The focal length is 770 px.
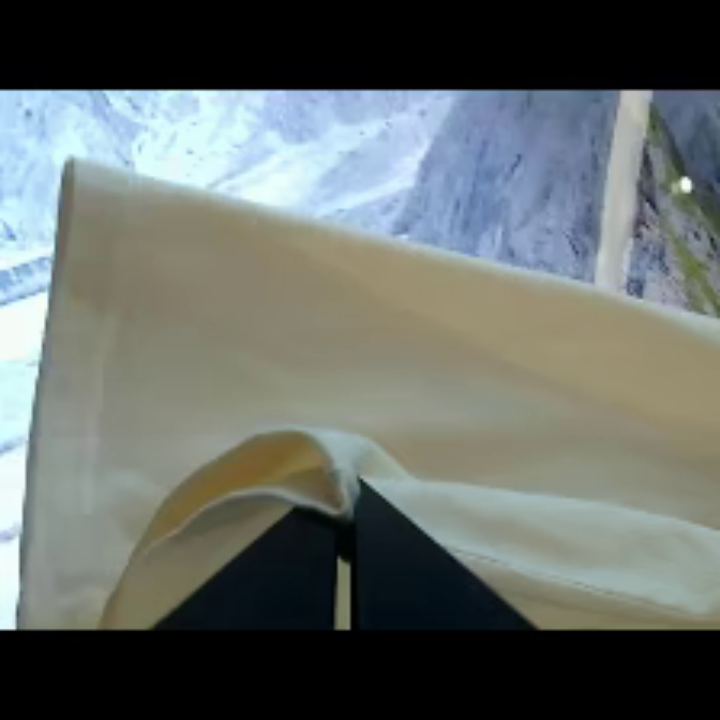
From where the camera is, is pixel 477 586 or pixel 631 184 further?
pixel 631 184

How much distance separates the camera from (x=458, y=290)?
287 mm

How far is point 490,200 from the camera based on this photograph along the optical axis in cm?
40.5

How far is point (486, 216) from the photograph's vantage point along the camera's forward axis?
40.4 centimetres

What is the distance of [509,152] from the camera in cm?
41.2

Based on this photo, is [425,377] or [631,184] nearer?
[425,377]

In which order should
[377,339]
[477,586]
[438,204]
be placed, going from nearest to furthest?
[477,586] < [377,339] < [438,204]

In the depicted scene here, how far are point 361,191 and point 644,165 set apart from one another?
0.632 ft

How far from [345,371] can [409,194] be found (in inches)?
5.76

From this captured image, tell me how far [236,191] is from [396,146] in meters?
0.089

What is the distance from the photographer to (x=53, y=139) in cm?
31.1

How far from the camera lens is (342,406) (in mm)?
270

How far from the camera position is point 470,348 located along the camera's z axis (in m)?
0.288

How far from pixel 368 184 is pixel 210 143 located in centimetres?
7.9

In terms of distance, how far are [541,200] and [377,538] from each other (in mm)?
335

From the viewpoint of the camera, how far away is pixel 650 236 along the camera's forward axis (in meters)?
0.456

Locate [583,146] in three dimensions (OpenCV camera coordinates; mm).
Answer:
(140, -128, 436)

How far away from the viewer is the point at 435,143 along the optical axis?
1.286 feet

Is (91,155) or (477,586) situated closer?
(477,586)

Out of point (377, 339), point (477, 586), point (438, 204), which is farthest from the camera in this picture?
point (438, 204)

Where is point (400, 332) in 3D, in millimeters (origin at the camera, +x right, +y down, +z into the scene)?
(23, -14, 278)

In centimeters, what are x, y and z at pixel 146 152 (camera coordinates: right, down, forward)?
(-8.0, -9.4, 32.8)

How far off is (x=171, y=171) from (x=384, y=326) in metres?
0.126
